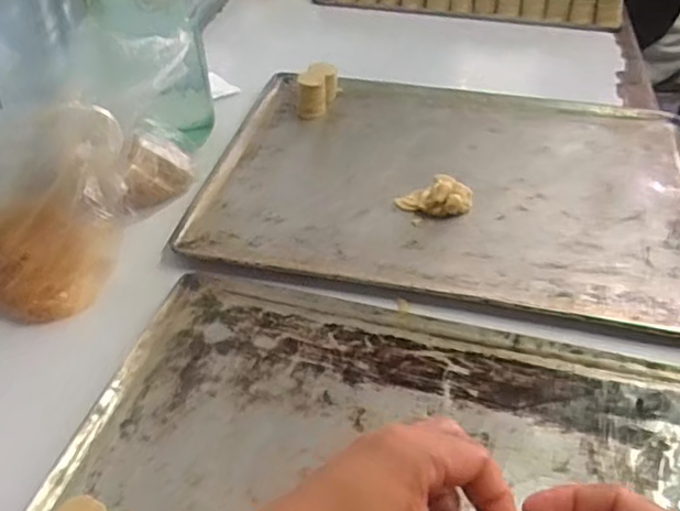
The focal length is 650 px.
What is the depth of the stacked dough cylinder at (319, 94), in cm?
71.9
